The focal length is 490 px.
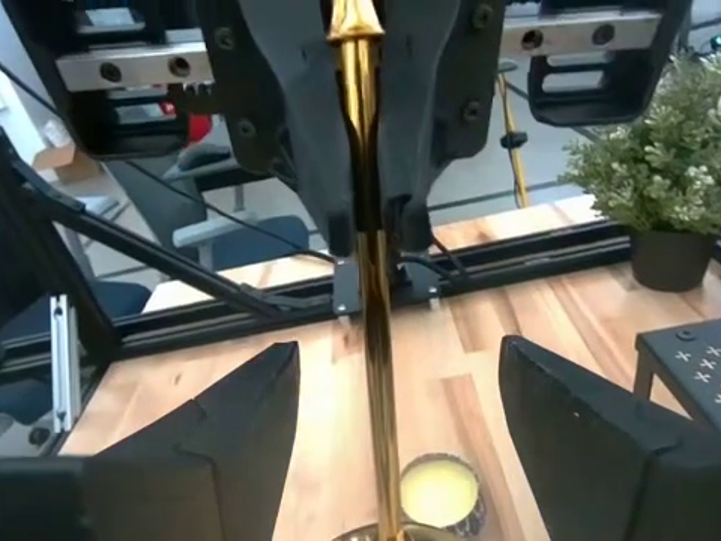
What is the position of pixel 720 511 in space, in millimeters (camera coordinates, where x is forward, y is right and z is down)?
(51, 38, 25)

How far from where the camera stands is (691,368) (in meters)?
0.250

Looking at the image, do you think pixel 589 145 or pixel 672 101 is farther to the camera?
pixel 589 145

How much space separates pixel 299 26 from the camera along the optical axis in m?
0.110

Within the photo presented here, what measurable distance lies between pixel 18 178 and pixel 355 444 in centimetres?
42.3

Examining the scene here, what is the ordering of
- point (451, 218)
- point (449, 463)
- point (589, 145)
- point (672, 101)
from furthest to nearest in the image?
point (451, 218) > point (589, 145) > point (672, 101) > point (449, 463)

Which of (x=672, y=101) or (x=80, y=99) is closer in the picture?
(x=80, y=99)

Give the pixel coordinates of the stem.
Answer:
(365, 301)

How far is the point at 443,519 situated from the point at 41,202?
1.595 feet

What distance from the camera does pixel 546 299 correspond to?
53.7cm

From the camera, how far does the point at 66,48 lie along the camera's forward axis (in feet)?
0.463

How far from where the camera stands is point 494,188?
2.781 m

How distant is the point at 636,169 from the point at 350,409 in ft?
1.107

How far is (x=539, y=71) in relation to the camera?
16.0cm

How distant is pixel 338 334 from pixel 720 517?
51.7 centimetres

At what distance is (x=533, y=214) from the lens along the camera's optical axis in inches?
27.50

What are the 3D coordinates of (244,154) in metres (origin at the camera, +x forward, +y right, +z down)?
(0.145, -0.035, -0.035)

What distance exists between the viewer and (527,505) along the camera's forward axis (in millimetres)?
346
